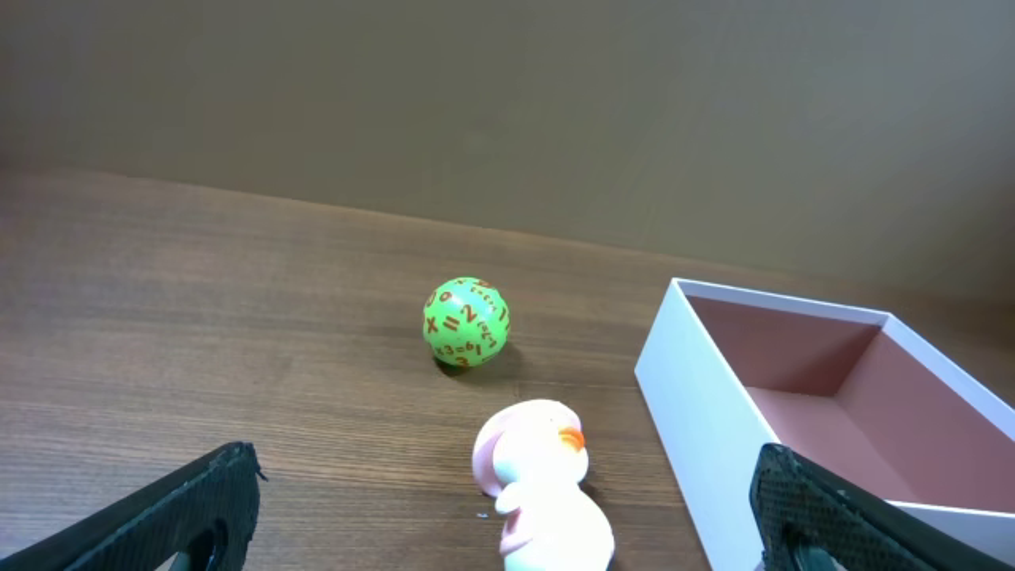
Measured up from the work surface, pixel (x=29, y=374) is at 0.000 m.
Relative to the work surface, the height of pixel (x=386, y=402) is 0.000 m.
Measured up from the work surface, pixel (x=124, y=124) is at 0.054 m.
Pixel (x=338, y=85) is 0.132 m above the work surface.
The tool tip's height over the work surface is 0.171 m.
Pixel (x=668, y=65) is 0.215 m above the work surface.
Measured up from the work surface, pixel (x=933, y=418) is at 0.054 m.
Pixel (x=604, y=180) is 0.081 m above the work surface.
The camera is 0.246 m above the work surface.
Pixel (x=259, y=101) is 0.102 m above the work surface.
